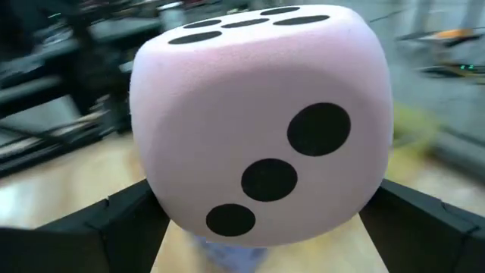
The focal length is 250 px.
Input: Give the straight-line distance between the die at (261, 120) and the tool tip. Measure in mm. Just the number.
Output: 52
